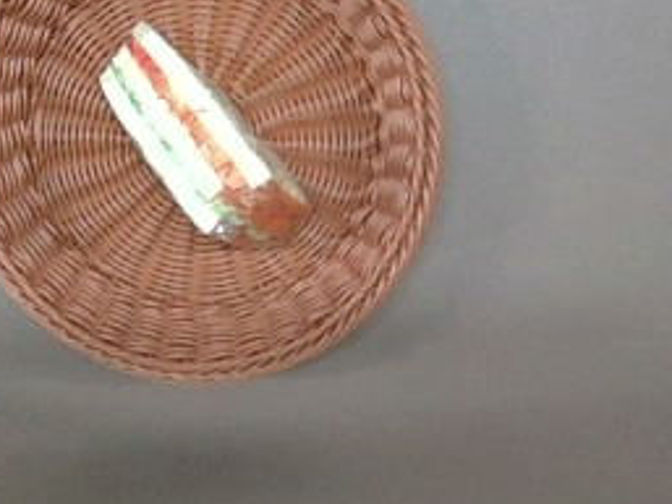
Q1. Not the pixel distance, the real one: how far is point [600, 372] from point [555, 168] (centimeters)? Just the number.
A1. 14.2

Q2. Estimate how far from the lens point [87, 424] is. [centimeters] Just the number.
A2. 68.8

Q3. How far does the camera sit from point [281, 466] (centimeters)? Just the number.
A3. 69.6

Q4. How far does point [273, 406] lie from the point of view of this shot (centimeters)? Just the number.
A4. 68.7

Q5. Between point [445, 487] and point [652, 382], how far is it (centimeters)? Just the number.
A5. 15.8

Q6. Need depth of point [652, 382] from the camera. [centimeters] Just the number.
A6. 69.0

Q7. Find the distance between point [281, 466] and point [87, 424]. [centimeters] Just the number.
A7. 13.7

